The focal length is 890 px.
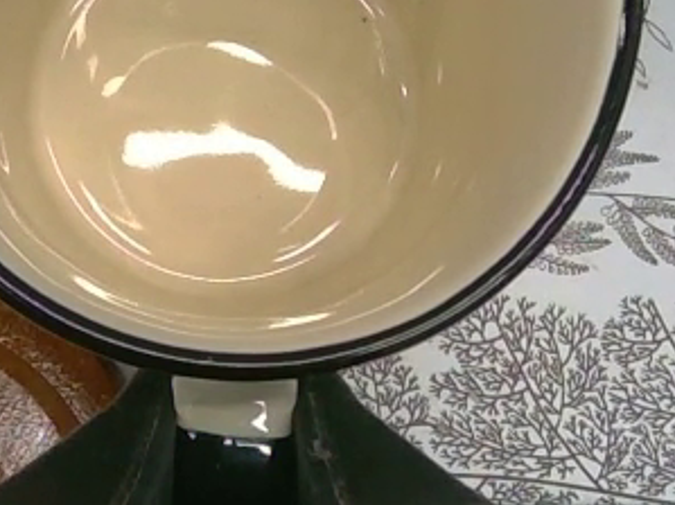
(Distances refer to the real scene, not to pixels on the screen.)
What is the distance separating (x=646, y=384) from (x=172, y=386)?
0.432 feet

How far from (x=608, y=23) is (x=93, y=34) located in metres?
0.074

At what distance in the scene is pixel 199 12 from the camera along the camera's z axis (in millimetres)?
135

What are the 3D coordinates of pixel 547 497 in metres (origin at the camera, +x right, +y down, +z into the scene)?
(0.047, 0.055, 0.204)

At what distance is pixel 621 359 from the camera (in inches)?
8.12

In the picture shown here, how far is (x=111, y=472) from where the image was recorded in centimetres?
8.5

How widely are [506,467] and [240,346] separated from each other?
0.120m

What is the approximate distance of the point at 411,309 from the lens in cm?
10.4

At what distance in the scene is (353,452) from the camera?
0.307 ft

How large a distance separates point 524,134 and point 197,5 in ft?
0.181

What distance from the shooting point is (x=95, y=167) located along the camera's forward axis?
5.22 inches

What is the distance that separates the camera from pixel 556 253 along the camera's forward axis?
20.3 centimetres

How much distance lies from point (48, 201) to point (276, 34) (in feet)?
0.143

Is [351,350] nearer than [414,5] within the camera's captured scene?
Yes

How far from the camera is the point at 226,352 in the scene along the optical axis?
97 mm

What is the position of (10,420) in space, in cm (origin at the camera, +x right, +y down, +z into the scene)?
(-6.7, 3.5, 17.6)

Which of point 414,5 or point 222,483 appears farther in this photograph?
point 414,5

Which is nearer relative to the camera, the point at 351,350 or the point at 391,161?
the point at 351,350

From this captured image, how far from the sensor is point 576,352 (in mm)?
205

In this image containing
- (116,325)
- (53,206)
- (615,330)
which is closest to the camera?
(116,325)

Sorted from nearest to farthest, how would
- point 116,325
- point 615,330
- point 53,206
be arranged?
point 116,325
point 53,206
point 615,330

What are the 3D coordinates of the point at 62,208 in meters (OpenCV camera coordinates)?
(-0.041, -0.007, 0.128)

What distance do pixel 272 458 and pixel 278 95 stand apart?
5.8cm
